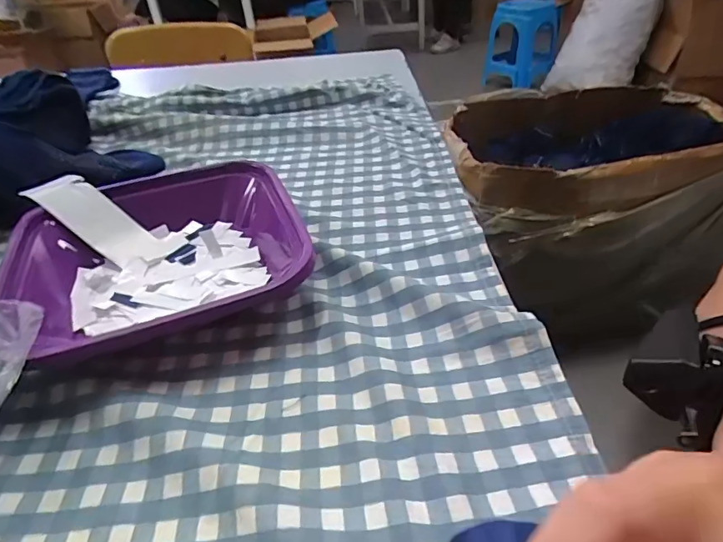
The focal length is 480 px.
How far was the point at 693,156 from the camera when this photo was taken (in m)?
0.985

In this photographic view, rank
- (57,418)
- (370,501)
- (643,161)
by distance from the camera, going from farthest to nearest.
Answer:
(643,161) → (57,418) → (370,501)

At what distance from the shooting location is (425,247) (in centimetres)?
34.2

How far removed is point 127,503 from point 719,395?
28.4 cm

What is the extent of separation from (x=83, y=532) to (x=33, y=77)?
47.9 cm

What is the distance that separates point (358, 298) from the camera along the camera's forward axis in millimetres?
309

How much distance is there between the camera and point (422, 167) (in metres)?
0.451

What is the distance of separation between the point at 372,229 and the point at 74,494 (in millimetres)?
246

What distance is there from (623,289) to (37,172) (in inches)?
45.35

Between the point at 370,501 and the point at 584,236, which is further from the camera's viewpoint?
the point at 584,236

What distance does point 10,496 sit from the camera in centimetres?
22.3

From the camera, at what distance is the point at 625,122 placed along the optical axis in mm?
1328

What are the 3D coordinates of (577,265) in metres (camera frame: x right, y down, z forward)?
(0.496, -0.012, 1.067)

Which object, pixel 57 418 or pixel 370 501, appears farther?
pixel 57 418

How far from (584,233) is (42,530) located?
102.8 cm

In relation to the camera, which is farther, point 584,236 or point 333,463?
point 584,236

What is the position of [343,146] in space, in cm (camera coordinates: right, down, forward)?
(-1.9, -13.3, 50.7)

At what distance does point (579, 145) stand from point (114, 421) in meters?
1.358

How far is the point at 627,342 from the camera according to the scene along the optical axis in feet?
3.991

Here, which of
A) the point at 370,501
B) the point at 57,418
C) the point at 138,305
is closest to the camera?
the point at 370,501

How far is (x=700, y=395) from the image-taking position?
0.750 feet

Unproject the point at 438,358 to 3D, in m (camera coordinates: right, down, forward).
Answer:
(0.043, 0.049, 0.265)

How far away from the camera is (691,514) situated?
0.401 ft
